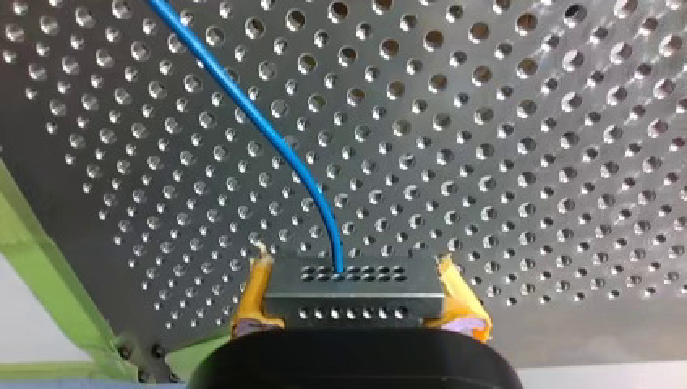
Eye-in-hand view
Looking at the perforated table @ 525,162 and the black connector @ 354,290, the camera sits closer to the black connector.
From the lens, the spot at pixel 635,329 is about 31.7 centimetres away.
The spot at pixel 303,313 appears at a camera distance of 12.4 centimetres.
